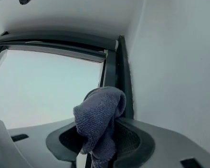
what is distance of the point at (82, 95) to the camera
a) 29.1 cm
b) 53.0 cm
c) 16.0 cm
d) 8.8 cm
a
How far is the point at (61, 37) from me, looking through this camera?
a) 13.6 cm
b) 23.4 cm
b
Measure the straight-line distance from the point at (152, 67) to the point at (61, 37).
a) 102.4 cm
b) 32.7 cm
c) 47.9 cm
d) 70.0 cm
b
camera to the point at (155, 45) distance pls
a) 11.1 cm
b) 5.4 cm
a
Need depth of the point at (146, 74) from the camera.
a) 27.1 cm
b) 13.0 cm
b
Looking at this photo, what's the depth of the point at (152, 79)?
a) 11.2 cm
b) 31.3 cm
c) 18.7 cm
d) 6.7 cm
a
